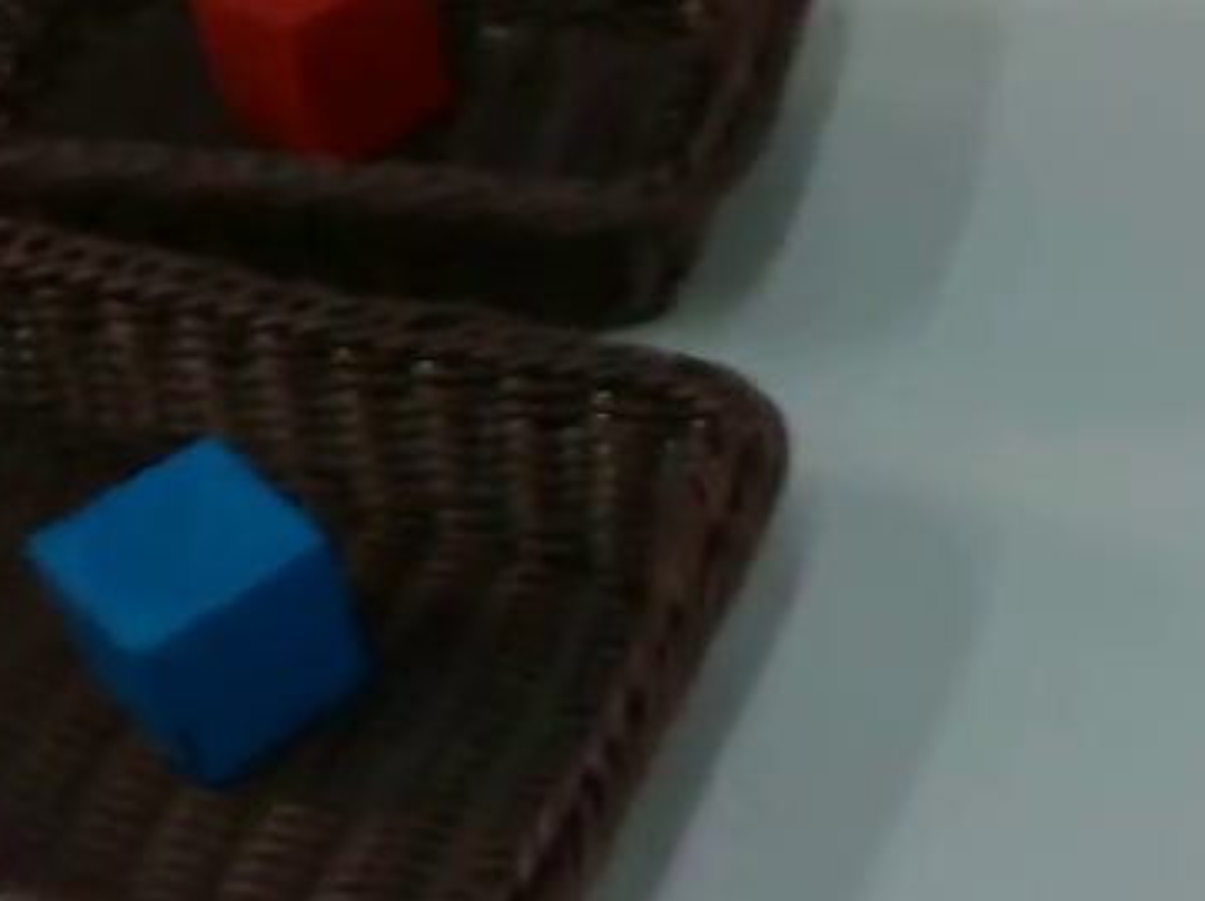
If the robot grabbed at the view's centre and missed the red cube at (318, 21), on which side of the red cube at (318, 21) did that attempt land, right or left? right
Starting a slow upward pan at the bottom of the picture, which would a viewer see before the other: the red cube at (318, 21) or the blue cube at (201, 588)? the blue cube
Panning which way, right or left, would bring the blue cube at (201, 588) through the centre of the view before it exits? left
